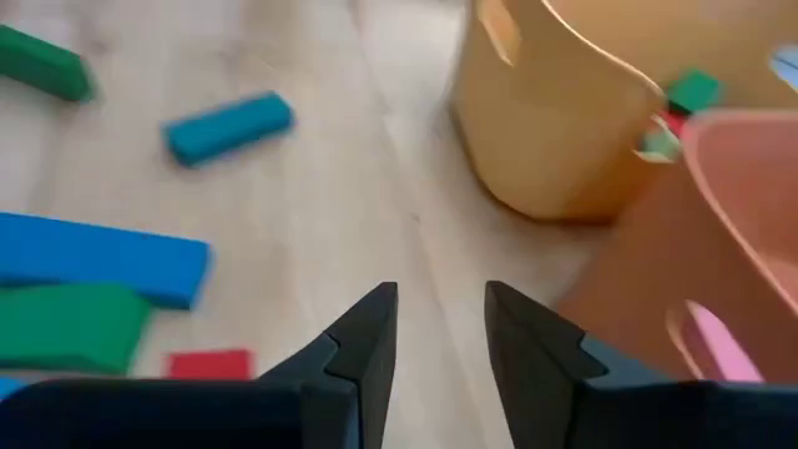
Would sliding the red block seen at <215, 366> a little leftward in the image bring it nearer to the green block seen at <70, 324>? yes
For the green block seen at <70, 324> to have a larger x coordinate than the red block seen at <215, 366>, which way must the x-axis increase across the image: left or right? left
